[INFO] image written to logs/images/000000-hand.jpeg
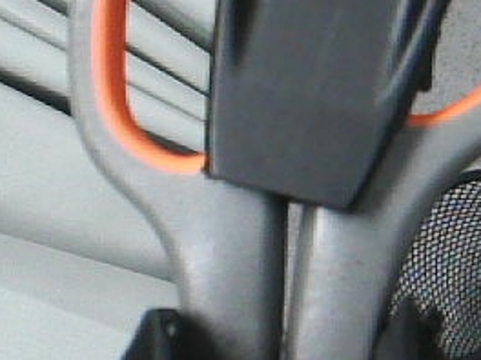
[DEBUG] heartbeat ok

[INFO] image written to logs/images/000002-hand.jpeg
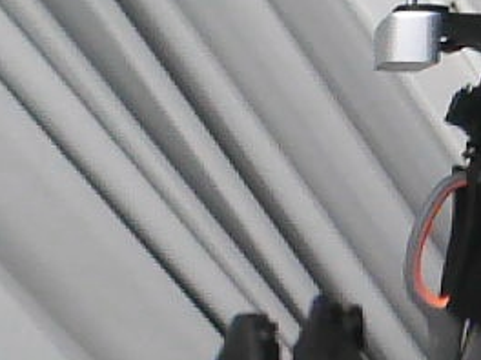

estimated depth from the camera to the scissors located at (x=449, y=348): 427 millimeters
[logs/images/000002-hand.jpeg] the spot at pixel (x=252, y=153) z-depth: 910 millimeters
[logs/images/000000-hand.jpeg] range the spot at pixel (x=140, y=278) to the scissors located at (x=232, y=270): 534 millimeters
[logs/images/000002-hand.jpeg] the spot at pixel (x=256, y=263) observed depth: 918 millimeters
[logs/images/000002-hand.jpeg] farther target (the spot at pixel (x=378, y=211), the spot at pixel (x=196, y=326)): The spot at pixel (x=378, y=211)
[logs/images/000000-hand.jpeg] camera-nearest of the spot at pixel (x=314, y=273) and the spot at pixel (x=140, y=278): The spot at pixel (x=314, y=273)
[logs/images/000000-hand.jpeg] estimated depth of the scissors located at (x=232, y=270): 109 millimeters
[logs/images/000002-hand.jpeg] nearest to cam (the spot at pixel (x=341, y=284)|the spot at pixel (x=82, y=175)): The spot at pixel (x=82, y=175)
